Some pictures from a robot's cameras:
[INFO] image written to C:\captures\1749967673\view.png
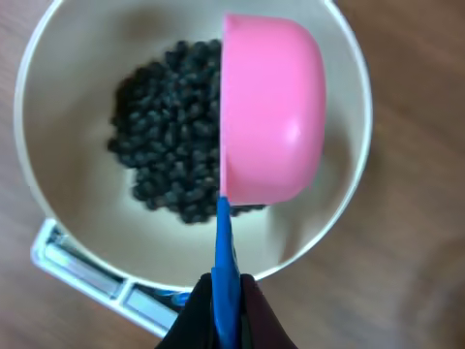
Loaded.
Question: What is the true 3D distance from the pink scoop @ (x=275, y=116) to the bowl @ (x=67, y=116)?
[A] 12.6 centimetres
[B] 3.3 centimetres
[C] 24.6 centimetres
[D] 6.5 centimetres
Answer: [A]

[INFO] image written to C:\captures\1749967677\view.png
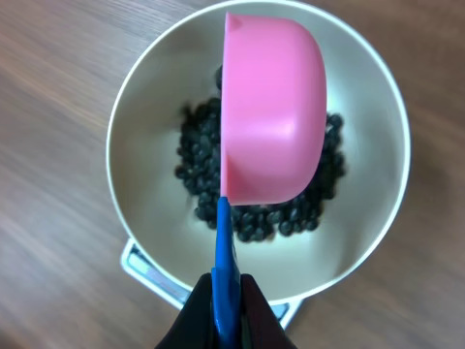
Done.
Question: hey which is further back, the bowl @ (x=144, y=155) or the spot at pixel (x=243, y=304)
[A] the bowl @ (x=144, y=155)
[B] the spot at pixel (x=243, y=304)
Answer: [A]

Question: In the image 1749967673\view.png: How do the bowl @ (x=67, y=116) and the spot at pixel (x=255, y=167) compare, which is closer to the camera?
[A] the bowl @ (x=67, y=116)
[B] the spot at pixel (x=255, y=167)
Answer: [B]

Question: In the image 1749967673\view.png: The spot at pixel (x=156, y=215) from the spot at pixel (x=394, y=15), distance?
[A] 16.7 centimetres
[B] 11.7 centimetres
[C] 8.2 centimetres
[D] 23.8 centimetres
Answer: [D]

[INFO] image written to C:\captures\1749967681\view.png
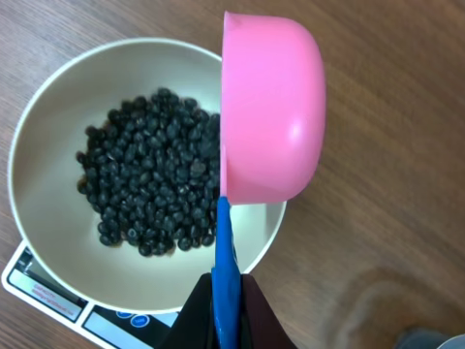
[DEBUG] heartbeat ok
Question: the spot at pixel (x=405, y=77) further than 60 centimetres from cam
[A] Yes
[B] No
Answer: [B]

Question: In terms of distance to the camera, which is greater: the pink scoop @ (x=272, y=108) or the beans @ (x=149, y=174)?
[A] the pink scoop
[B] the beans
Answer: [B]

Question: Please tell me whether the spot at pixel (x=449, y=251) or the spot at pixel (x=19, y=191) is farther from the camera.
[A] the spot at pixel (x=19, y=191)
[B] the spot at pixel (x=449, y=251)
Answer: [B]

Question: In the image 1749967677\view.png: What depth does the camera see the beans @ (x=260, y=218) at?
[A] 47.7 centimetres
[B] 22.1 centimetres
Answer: [B]

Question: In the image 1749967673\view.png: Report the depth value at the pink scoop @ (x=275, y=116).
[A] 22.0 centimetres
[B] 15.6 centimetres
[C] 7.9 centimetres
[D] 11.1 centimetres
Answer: [D]

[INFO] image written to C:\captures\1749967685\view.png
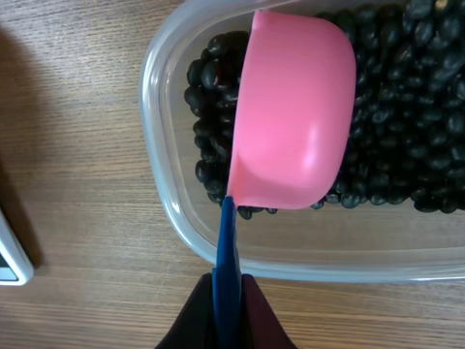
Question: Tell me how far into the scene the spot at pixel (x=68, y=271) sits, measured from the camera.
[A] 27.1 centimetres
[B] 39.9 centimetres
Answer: [A]

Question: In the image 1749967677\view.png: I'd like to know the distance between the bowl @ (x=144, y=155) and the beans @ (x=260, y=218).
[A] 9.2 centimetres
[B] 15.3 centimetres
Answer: [A]

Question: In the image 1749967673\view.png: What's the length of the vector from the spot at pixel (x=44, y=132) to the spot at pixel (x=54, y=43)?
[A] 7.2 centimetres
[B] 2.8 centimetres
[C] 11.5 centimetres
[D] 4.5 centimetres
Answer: [D]

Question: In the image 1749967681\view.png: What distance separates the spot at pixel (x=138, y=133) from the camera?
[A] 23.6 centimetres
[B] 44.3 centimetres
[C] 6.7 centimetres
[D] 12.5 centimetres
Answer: [A]

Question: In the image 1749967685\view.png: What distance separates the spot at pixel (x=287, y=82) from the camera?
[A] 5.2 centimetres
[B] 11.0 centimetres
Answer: [B]

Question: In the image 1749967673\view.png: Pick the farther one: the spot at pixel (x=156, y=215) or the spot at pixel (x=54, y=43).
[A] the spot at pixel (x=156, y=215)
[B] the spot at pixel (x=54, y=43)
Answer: [A]

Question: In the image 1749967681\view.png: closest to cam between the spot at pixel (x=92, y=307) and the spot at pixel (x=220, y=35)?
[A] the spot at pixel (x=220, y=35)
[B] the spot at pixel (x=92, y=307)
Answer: [B]

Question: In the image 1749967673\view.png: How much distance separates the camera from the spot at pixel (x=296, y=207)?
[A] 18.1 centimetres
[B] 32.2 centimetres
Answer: [A]

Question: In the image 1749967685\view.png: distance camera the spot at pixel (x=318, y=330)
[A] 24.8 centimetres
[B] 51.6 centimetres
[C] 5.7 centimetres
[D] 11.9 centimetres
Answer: [A]

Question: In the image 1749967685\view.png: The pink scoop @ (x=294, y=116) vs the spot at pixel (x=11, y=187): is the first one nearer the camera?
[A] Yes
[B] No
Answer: [A]

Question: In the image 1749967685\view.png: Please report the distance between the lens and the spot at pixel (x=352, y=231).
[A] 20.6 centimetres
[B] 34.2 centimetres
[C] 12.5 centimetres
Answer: [A]

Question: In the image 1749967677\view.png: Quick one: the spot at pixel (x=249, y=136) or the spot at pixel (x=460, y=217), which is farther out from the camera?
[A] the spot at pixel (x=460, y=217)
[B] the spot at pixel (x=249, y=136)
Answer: [A]

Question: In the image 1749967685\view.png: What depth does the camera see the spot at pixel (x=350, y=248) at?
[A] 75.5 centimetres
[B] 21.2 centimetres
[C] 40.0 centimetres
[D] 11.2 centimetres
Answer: [B]

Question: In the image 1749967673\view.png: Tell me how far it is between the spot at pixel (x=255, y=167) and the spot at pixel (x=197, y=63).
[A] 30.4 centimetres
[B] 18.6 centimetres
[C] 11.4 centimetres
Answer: [C]

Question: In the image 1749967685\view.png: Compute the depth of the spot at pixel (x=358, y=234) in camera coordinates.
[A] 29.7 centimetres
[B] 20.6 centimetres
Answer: [B]

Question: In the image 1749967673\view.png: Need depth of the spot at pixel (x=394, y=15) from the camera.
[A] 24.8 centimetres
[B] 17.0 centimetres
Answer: [A]

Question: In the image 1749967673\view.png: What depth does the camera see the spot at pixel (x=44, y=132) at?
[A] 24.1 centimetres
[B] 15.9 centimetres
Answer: [B]

